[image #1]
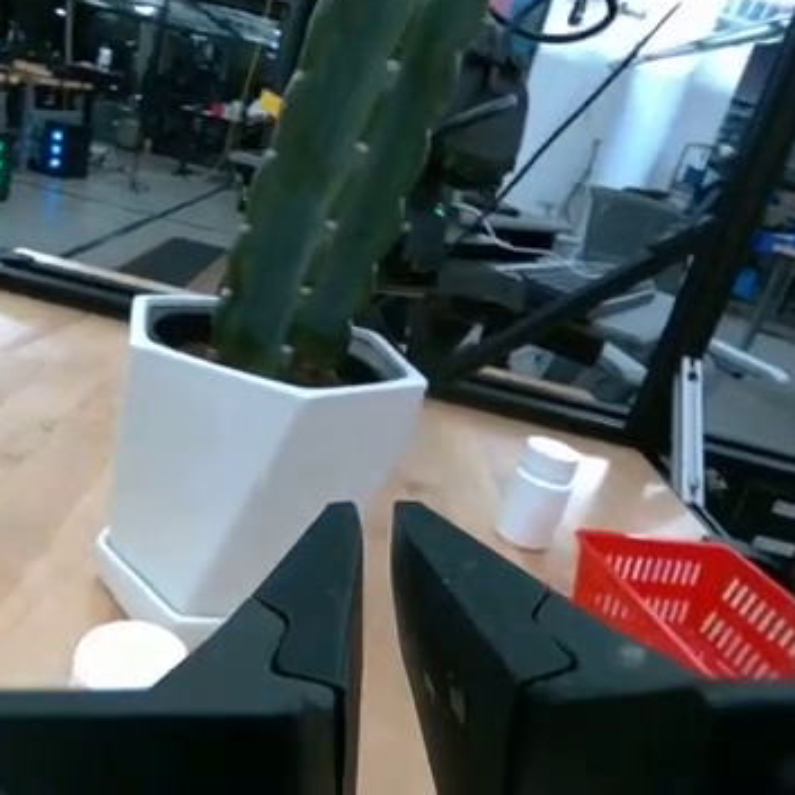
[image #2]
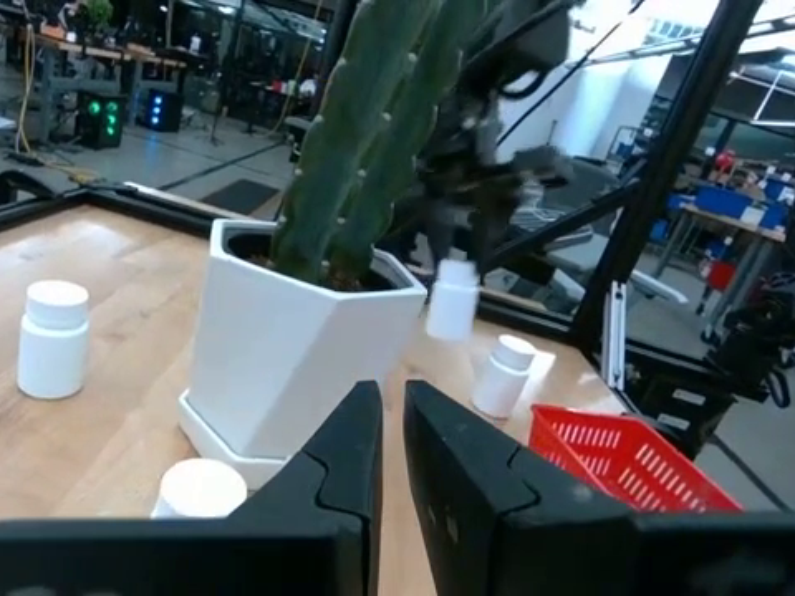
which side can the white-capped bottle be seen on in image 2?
left
